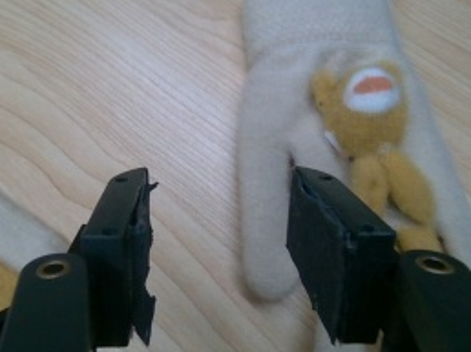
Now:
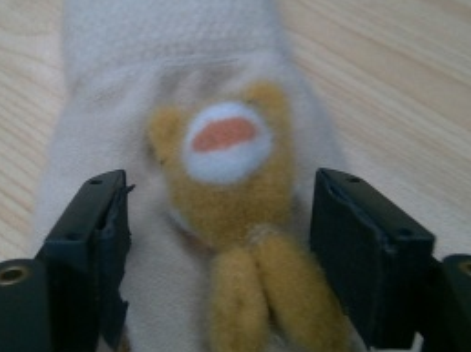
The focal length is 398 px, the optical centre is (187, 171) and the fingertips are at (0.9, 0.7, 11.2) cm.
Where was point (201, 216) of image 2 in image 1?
[355, 132]
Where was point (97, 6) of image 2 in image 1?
[274, 4]
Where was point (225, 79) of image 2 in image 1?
[358, 58]
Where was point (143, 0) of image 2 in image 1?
[307, 3]
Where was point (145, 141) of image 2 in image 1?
[309, 90]
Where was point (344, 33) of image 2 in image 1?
[436, 39]
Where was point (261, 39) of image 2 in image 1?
[384, 36]
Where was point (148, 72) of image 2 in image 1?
[311, 48]
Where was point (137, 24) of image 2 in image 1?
[304, 18]
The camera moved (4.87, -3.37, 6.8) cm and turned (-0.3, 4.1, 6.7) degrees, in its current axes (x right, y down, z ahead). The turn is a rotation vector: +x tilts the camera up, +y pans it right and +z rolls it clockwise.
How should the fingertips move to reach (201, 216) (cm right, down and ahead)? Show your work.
Same point in image 1: (355, 132)
Lens distortion: small
With the camera's turn undone = (355, 132) rotated by (0.3, -4.1, -6.7) degrees = (317, 114)
Disparity in x = 317 - 201 = 116 px
Pixels from centre = 317 - 187 = 130 px
Depth = (focal length * move right - pixels from centre * move ahead) / disparity = (398 * 4.87 - 130 * 6.8) / 116 = (1938.26 - 884) / 116 = 1054.26 / 116 = 9.1 cm
Right of the camera = (x - centre x) * depth / focal length = (201 - 187) * 9.1 / 398 = 0.3 cm
Down from the camera = (y - centre y) * depth / focal length = (216 - 171) * 9.1 / 398 = 1.0 cm
From the fingertips = (right, down, depth) - fingertips = (0.3, 1.0, 9.1) - (0.9, 0.7, 11.2) = (-0.6, 0.3, -2.1) cm
Between the fingers? yes
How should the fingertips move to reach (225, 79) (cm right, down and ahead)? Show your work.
Same point in image 1: (358, 58)
Lens distortion: small
With the camera's turn undone = (358, 58) rotated by (0.3, -4.1, -6.7) degrees = (312, 42)
Disparity in x = 312 - 225 = 87 px
Pixels from centre = 312 - 187 = 125 px
Depth = (focal length * move right - pixels from centre * move ahead) / disparity = (398 * 4.87 - 125 * 6.8) / 87 = (1938.26 - 850) / 87 = 1088.26 / 87 = 12.5 cm
Right of the camera = (x - centre x) * depth / focal length = (225 - 187) * 12.5 / 398 = 1.2 cm
Down from the camera = (y - centre y) * depth / focal length = (79 - 171) * 12.5 / 398 = -2.9 cm
From the fingertips = (right, down, depth) - fingertips = (1.2, -2.9, 12.5) - (0.9, 0.7, 11.2) = (0.3, -3.6, 1.3) cm
Between the fingers? no
